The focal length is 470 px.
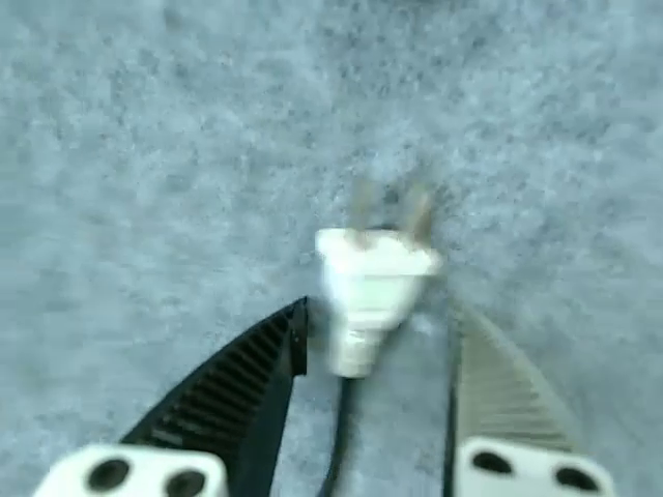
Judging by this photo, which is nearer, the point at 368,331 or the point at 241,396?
the point at 241,396

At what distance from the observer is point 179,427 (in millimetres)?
84

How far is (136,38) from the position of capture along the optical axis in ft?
0.302

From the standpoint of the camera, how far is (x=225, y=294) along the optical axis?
0.115 m

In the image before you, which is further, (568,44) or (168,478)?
(568,44)

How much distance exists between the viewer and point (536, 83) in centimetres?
9.5

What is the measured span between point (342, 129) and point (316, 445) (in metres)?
0.090

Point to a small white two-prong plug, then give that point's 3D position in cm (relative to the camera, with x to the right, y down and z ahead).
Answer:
(373, 271), at (0.9, 0.5, 10.6)

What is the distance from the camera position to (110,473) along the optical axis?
7.3 centimetres

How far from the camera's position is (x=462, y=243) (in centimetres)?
10.8

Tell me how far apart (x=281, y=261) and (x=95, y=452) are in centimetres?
5.3

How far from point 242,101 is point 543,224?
0.233 feet

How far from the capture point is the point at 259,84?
0.312 ft

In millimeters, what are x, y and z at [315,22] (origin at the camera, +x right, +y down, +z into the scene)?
(-3, -44, 90)

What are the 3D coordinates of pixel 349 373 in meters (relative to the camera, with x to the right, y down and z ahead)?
(0.005, 0.033, 0.123)

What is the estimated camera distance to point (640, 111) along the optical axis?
0.315ft

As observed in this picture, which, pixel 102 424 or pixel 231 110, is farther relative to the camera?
pixel 102 424

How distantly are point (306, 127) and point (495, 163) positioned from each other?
4.1cm
